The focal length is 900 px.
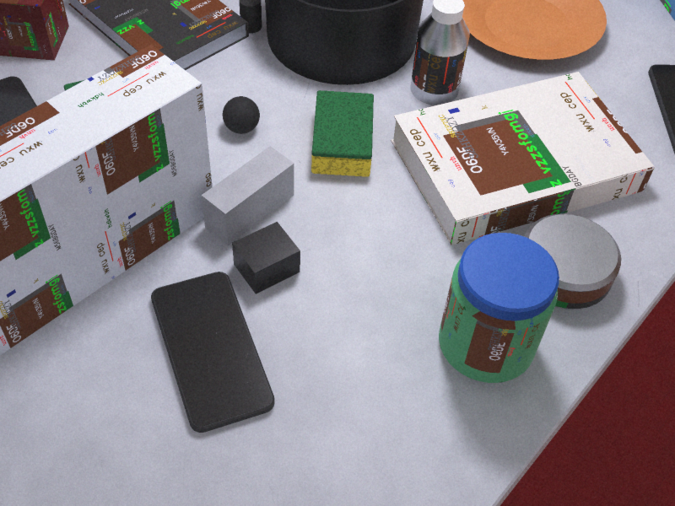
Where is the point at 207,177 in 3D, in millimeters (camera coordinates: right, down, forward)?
(-114, -66, 789)

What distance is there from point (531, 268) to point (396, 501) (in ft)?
0.654

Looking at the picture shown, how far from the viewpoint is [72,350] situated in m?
0.731

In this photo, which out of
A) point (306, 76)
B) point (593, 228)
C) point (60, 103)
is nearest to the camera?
point (60, 103)

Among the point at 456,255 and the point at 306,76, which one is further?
the point at 306,76

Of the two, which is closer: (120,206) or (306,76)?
(120,206)

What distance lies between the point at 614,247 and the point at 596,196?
8.2 cm

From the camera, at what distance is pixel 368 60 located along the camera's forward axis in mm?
920

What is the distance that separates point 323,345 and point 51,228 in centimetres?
23.5

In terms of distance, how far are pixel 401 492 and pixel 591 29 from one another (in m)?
0.585

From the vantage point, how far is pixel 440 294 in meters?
0.781

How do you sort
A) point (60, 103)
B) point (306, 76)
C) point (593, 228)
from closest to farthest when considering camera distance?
point (60, 103), point (593, 228), point (306, 76)

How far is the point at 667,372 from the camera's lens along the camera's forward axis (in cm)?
171.2

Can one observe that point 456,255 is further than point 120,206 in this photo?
Yes

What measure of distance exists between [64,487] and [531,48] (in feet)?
2.165

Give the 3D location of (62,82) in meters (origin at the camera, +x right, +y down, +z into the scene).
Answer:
(-0.283, -0.176, 0.926)

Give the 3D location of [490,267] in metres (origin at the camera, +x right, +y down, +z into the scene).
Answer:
(0.114, 0.011, 0.670)

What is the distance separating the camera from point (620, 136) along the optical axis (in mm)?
864

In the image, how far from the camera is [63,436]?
0.684 m

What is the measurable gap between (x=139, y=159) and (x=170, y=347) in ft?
0.500

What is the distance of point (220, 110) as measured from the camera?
0.910 metres

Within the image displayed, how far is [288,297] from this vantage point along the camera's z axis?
0.772 meters

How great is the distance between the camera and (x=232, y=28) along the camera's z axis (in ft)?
3.150
